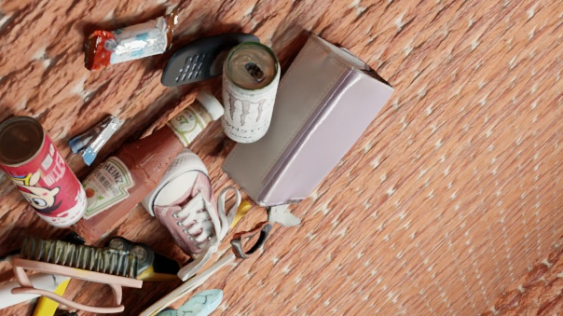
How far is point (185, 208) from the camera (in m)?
0.998
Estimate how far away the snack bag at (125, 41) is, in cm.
79.8
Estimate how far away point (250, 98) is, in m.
0.892
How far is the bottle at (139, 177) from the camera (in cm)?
91.7
